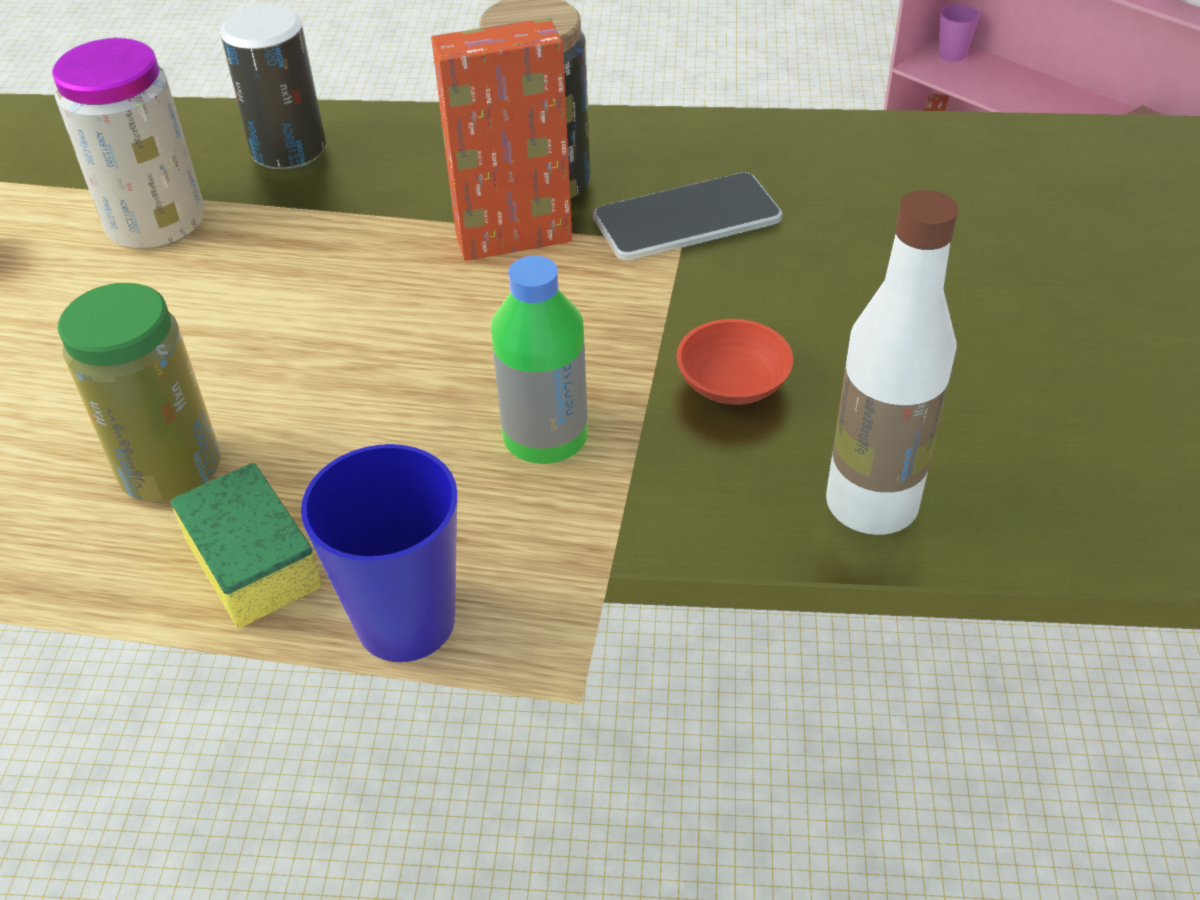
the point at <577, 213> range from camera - 42.3 inches.
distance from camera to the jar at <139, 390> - 31.0 inches.
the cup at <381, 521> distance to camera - 30.4 inches.
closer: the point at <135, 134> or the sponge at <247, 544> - The sponge at <247, 544>.
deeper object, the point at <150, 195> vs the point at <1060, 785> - The point at <1060, 785>.
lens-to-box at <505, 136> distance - 37.9 inches.
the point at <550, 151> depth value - 38.6 inches.
